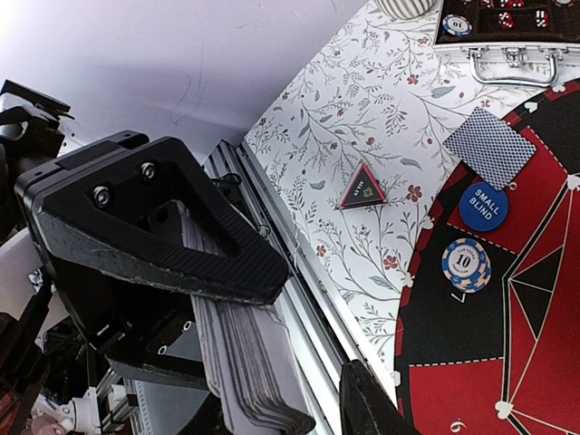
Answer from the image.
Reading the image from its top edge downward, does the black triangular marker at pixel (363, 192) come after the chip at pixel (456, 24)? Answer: Yes.
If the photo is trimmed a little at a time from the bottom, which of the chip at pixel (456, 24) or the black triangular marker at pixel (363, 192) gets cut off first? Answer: The black triangular marker.
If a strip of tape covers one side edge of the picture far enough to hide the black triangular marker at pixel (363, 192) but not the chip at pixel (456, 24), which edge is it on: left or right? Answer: Left.
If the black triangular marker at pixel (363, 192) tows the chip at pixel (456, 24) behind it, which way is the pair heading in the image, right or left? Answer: Left.
